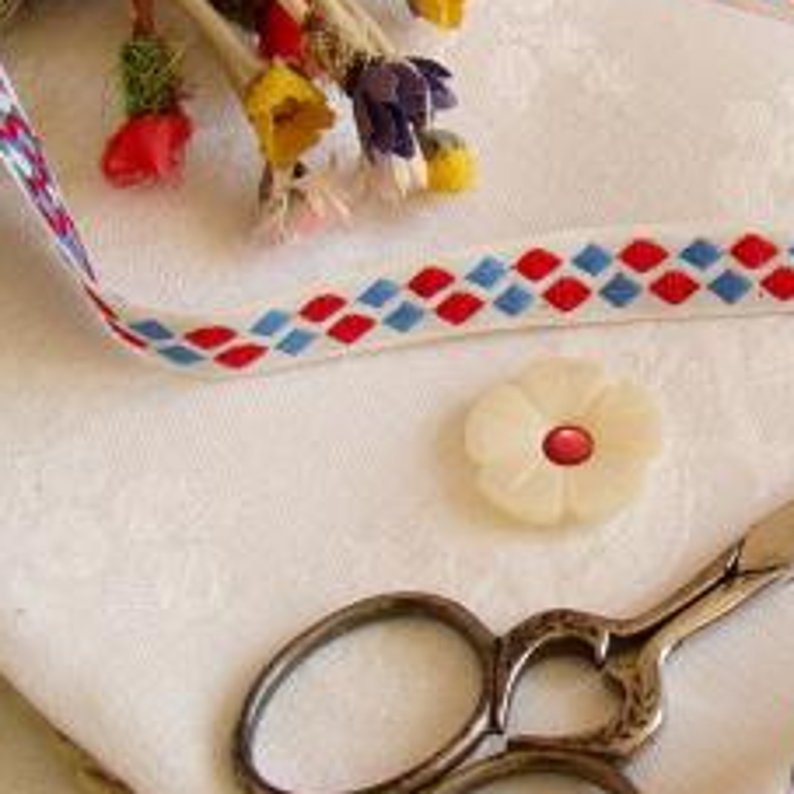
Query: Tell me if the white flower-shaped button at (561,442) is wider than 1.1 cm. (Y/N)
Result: Y
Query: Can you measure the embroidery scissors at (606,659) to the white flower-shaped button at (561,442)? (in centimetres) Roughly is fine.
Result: 3 cm
